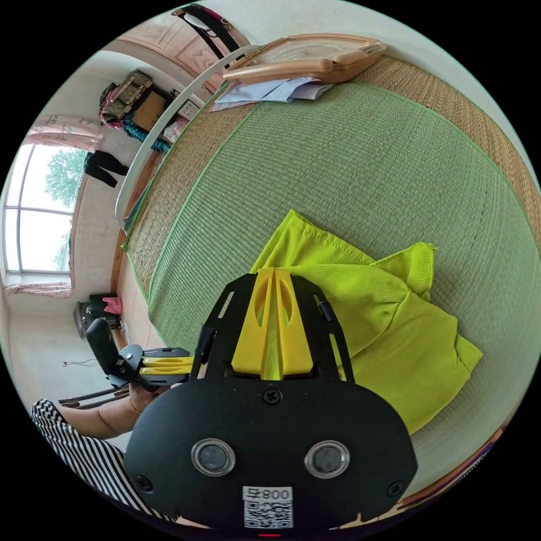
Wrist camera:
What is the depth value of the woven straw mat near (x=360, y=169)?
around 22.8 cm
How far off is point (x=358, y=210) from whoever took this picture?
around 23.7 cm
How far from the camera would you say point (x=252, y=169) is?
around 33.0 cm
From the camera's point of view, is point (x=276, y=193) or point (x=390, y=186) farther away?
point (x=276, y=193)
